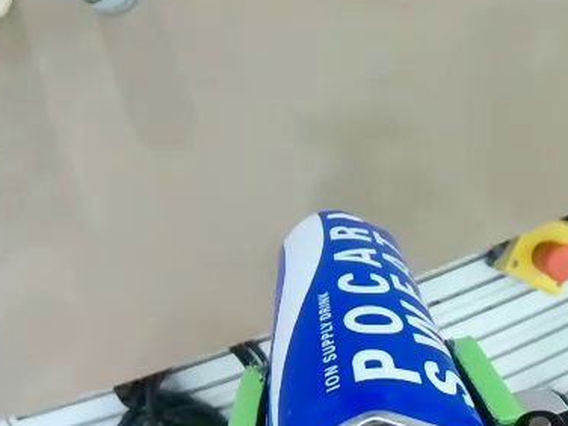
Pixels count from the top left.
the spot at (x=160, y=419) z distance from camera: 58 cm
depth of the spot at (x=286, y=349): 12 cm
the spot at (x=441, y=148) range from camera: 44 cm
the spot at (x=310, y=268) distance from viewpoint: 15 cm
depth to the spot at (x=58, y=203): 46 cm
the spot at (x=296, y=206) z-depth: 45 cm
